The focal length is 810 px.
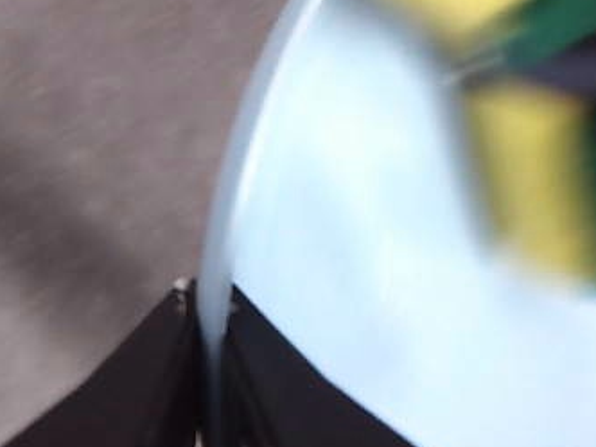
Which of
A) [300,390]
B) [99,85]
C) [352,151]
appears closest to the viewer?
[300,390]

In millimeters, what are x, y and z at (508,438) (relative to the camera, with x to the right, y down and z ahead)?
(43, 44, 181)

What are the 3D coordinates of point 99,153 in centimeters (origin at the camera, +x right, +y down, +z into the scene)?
(-7.6, -2.7, 30.5)

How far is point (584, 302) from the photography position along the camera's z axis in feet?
0.625

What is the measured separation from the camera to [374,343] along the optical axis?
0.529 feet

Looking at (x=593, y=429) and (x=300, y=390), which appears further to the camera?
(x=593, y=429)

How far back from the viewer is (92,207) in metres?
0.300

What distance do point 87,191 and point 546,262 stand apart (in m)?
0.179

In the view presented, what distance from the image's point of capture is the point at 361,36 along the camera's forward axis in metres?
0.153

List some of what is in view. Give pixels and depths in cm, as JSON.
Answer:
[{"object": "cloth", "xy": [569, 36], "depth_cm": 16.2}]

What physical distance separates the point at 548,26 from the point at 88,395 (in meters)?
0.114

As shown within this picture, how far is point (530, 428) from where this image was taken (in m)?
0.184

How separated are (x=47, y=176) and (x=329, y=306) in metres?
0.175

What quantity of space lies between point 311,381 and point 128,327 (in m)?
0.210

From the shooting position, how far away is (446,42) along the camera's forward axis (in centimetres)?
16.1

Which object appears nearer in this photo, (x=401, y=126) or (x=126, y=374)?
(x=126, y=374)

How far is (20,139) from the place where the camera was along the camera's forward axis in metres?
0.293

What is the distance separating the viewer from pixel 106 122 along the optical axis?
30.9cm
